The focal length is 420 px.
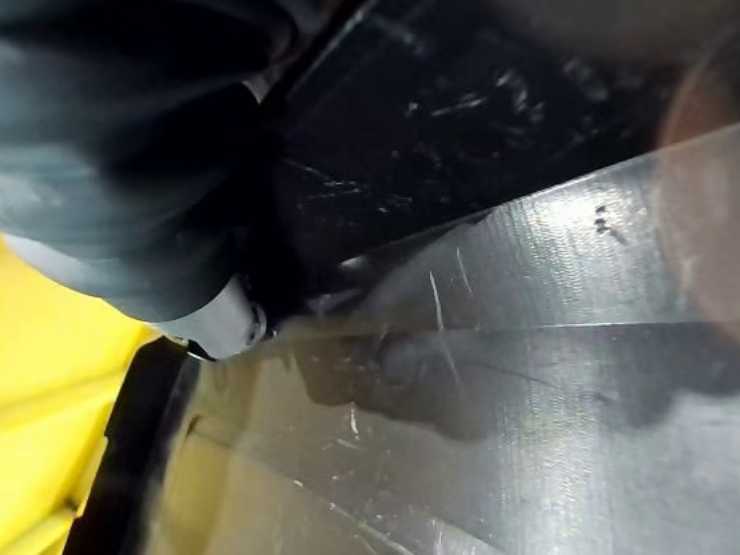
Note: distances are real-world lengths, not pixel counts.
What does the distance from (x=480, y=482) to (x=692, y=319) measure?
0.045 metres

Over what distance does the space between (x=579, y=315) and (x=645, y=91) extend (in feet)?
0.116

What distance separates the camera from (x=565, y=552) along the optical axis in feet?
0.228

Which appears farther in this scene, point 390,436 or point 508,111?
point 390,436

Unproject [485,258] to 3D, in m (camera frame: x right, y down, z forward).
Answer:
(0.023, -0.004, 0.086)

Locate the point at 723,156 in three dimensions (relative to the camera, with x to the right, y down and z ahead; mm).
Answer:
(51, -18, 66)

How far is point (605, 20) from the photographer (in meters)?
0.058

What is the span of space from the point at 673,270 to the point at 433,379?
1.83 inches

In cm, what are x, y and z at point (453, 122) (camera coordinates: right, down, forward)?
(1.4, -2.6, 7.2)

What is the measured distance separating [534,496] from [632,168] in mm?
58

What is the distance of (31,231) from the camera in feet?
0.194

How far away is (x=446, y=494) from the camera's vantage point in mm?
86

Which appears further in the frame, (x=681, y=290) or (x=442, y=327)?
(x=442, y=327)

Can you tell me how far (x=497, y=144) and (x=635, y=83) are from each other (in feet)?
0.066

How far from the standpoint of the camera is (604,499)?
67mm

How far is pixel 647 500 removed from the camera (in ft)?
0.209

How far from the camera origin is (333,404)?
0.366 feet

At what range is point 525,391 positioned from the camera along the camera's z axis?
0.259 ft

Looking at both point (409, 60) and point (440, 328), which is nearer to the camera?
point (409, 60)

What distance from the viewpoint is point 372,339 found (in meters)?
0.104

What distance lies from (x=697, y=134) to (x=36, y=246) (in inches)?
4.23
